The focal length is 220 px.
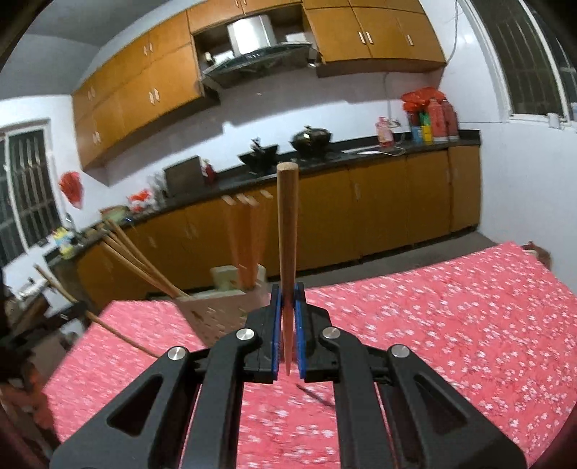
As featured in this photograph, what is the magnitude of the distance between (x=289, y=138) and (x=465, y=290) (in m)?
1.776

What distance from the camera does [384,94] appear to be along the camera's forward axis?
5.210 feet

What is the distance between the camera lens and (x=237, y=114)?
1.729 metres

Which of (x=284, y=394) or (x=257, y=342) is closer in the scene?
(x=257, y=342)

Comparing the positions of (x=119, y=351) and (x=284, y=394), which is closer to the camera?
(x=284, y=394)

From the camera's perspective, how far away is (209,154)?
73.38 inches

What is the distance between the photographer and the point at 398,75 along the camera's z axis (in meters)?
1.496

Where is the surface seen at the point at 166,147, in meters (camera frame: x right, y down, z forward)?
(-1.198, -0.854, 1.845)

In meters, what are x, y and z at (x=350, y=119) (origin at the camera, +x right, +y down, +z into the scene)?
(0.545, -0.998, 1.704)

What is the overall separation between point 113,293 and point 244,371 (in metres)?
1.950

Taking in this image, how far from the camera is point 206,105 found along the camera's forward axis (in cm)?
158.0

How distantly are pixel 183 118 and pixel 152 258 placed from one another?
1296 mm

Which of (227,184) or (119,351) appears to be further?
(227,184)

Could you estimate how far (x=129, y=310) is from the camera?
51.0 centimetres

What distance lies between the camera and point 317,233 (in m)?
1.503

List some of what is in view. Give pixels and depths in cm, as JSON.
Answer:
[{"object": "holder", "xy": [220, 310], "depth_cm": 27.1}]

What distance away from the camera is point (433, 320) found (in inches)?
11.38

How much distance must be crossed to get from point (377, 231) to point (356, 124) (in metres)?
0.971
